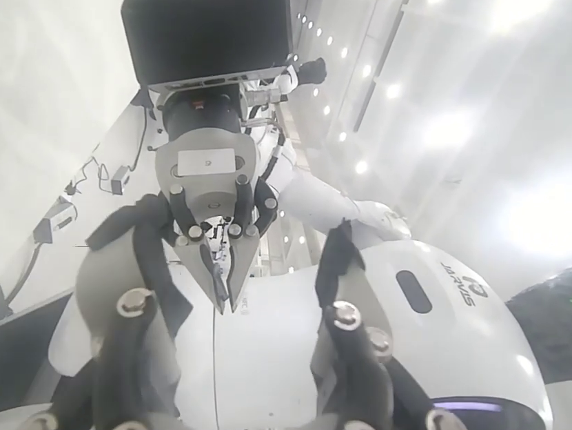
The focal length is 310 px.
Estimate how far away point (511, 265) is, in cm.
401.7
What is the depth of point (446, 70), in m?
4.600
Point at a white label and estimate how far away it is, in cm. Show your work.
Location: (214, 159)
Edge pixels: (177, 163), (235, 160)
Size in the image = √((235 − 177)² + (163 − 160)²) = 58 px
Actual size ≈ 3.9 cm
Distance = focal length × actual size / size in the image = 310 × 3.9 / 58 = 20.8 cm
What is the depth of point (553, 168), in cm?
361.9
